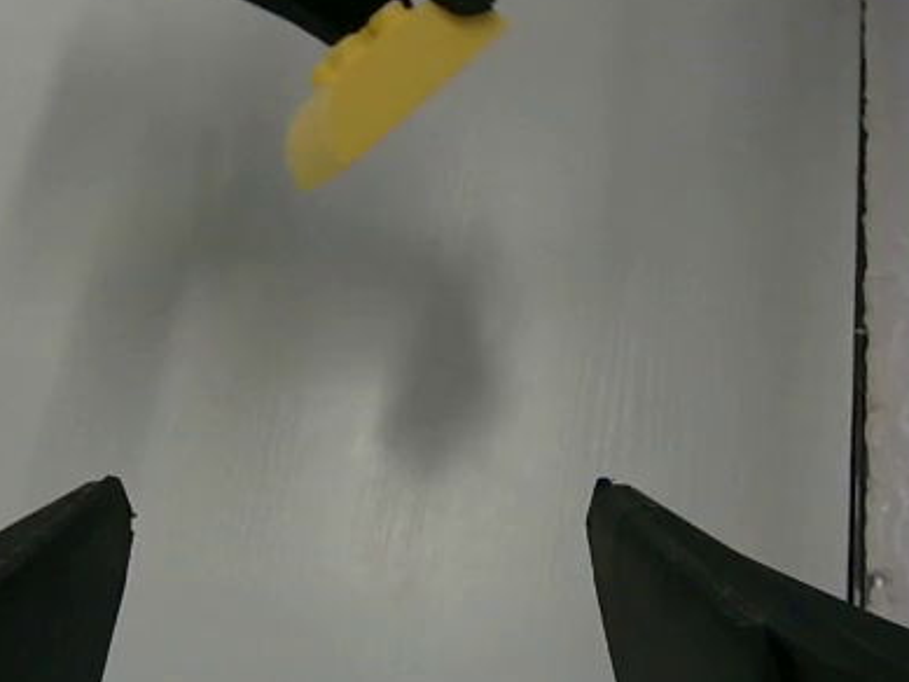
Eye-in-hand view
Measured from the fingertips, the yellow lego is 13 centimeters away.
